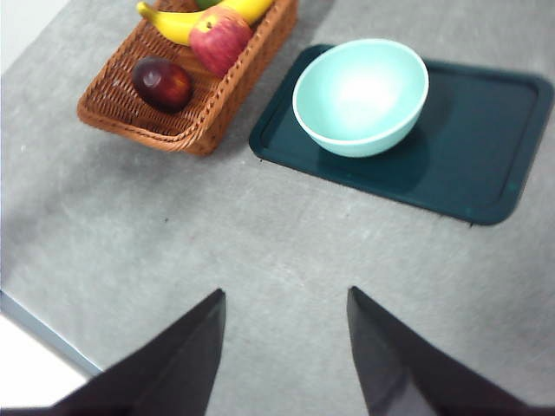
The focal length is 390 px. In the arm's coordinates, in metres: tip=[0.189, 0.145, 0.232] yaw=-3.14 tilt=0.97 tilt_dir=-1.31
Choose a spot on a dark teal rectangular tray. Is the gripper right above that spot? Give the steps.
Dark teal rectangular tray: pixel (485, 146)
Spot straight below the gripper: (380, 388)
Error right in the picture ≈ 0.116 m
Error up in the picture ≈ 0.194 m
Picture right, in the arm's axes = (cos(yaw), sin(yaw)) = (cos(-3.14), sin(-3.14)) = (-1.000, -0.002)
Picture up, in the arm's axes = (-sin(yaw), cos(yaw)) = (0.002, -1.000)
Move = error right * picture right + error up * picture up = 0.116 * (-1.000, -0.002) + 0.194 * (0.002, -1.000) = (-0.116, -0.194) m
Target = tip + move = (0.189, 0.145) + (-0.116, -0.194) = (0.073, -0.049) m
Length of the move = sqrt((-0.116)^2 + (-0.194)^2) = 0.226 m
Lined up (within 0.02 m)? 0.226 >= 0.02, so no
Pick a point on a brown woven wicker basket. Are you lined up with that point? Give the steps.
Brown woven wicker basket: pixel (212, 113)
Spot straight below the gripper: (380, 388)
Error right in the picture ≈ -0.127 m
Error up in the picture ≈ 0.244 m
Picture right, in the arm's axes = (cos(yaw), sin(yaw)) = (cos(-3.14), sin(-3.14)) = (-1.000, -0.002)
Picture up, in the arm's axes = (-sin(yaw), cos(yaw)) = (0.002, -1.000)
Move = error right * picture right + error up * picture up = -0.127 * (-1.000, -0.002) + 0.244 * (0.002, -1.000) = (0.127, -0.244) m
Target = tip + move = (0.189, 0.145) + (0.127, -0.244) = (0.316, -0.099) m
Length of the move = sqrt(0.127^2 + (-0.244)^2) = 0.275 m
Lined up (within 0.02 m)? 0.275 >= 0.02, so no
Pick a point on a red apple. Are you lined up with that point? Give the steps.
Red apple: pixel (218, 41)
Spot straight below the gripper: (380, 388)
Error right in the picture ≈ -0.121 m
Error up in the picture ≈ 0.339 m
Picture right, in the arm's axes = (cos(yaw), sin(yaw)) = (cos(-3.14), sin(-3.14)) = (-1.000, -0.002)
Picture up, in the arm's axes = (-sin(yaw), cos(yaw)) = (0.002, -1.000)
Move = error right * picture right + error up * picture up = -0.121 * (-1.000, -0.002) + 0.339 * (0.002, -1.000) = (0.122, -0.339) m
Target = tip + move = (0.189, 0.145) + (0.122, -0.339) = (0.311, -0.194) m
Length of the move = sqrt(0.122^2 + (-0.339)^2) = 0.360 m
Lined up (within 0.02 m)? 0.360 >= 0.02, so no
